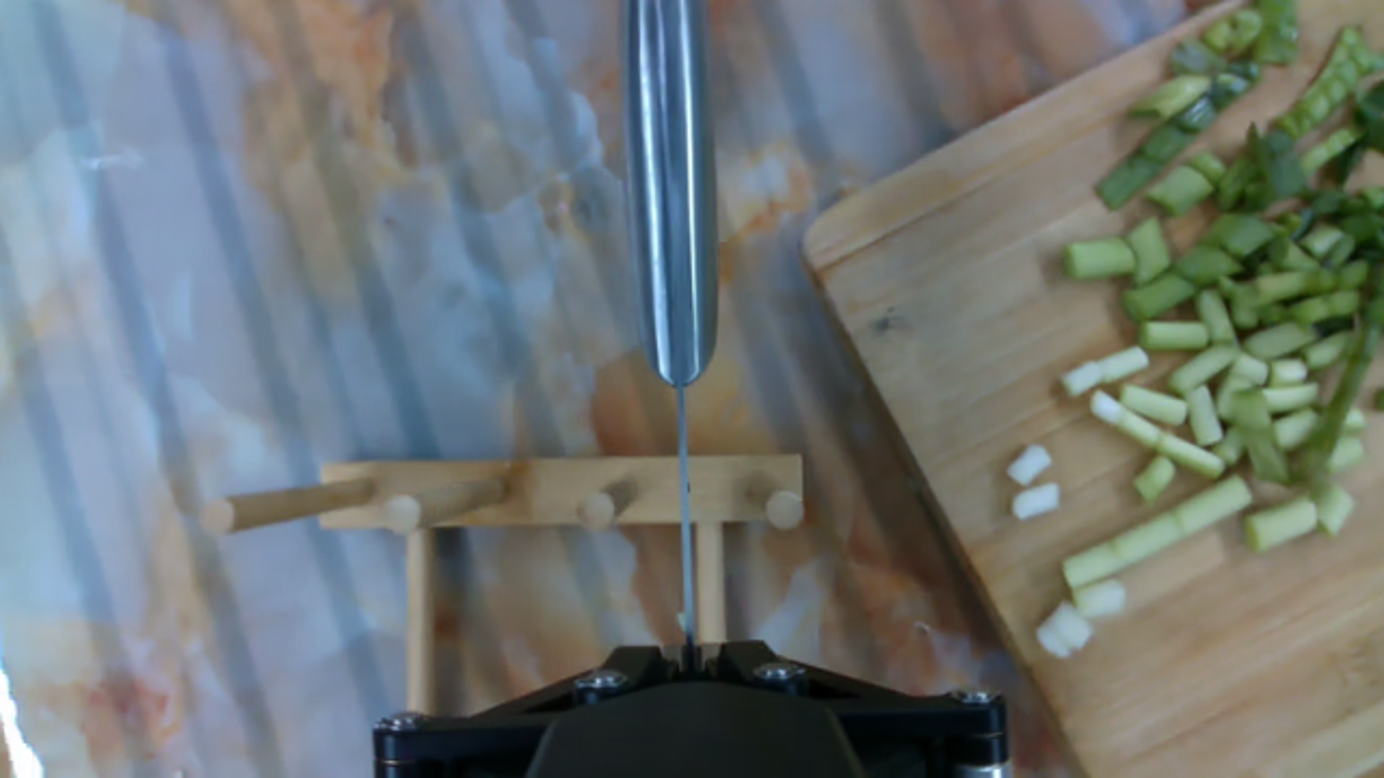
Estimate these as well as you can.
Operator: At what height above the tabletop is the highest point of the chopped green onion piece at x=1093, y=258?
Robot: Its top is 1.1 inches up.
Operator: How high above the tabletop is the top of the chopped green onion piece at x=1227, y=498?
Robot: Its top is 1.0 inches up.
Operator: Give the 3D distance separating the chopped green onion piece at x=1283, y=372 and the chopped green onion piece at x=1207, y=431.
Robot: That's roughly 1.2 inches.
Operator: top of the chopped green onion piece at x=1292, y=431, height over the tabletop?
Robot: It reaches 1.0 inches.
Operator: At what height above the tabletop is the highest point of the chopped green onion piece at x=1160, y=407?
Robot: Its top is 1.0 inches up.
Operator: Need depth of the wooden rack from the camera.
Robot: 9.0 inches or so.
